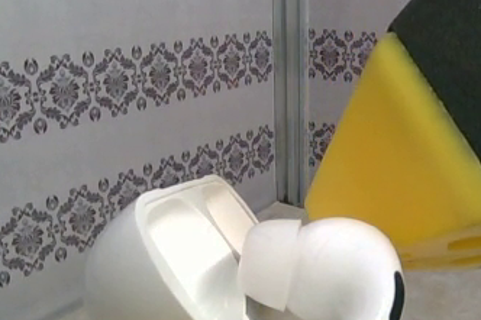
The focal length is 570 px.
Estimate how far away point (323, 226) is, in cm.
7.9
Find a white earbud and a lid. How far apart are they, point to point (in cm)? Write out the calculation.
White earbud: pixel (329, 272), depth ≈ 7.5 cm
Lid: pixel (165, 300), depth ≈ 7.0 cm
Offset in the image plane ≈ 2.0 cm
Depth offset = 7.5 - 7.0 = 0.5 cm
Straight-line distance = √(offset in the image plane² + depth offset²) = √(2.0² + 0.5²) = 2.1 cm
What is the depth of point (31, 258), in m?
0.543
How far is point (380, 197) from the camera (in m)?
0.093
